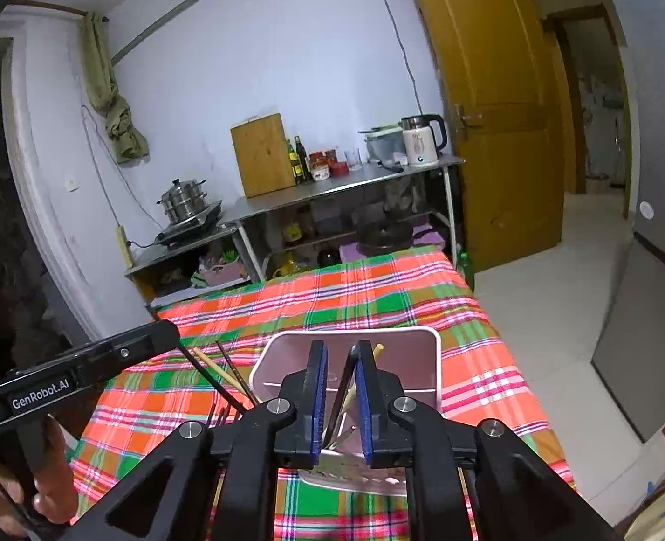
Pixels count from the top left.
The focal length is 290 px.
From the camera, how far is pixel (545, 409)?
Answer: 0.770m
In this picture, how far from the camera is pixel (382, 264)?
Answer: 0.602m
Ranking pixel (389, 296) and pixel (462, 248) by distance from the camera, which comes out farther?
Answer: pixel (462, 248)
